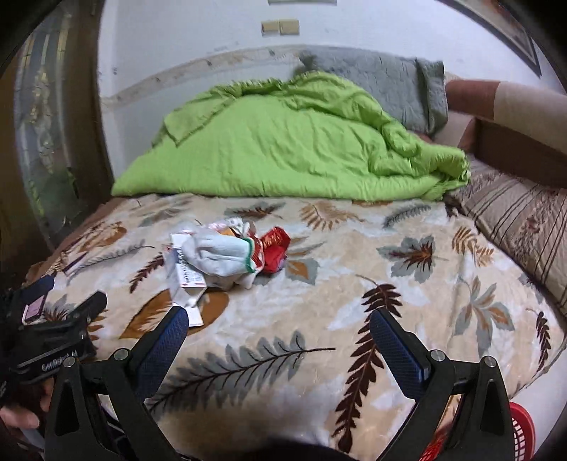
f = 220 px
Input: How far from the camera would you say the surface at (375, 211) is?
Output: Approx. 51.1 centimeters.
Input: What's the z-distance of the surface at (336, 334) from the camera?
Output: Approx. 23.0 centimeters.
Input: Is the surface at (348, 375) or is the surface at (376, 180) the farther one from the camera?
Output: The surface at (376, 180).
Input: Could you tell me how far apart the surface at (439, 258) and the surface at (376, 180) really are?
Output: Approx. 30.9 centimeters.
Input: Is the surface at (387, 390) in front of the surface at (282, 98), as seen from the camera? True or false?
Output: True.
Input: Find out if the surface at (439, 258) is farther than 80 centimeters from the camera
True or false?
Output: False.
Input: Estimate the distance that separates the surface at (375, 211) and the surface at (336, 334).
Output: Approx. 38.2 centimeters.
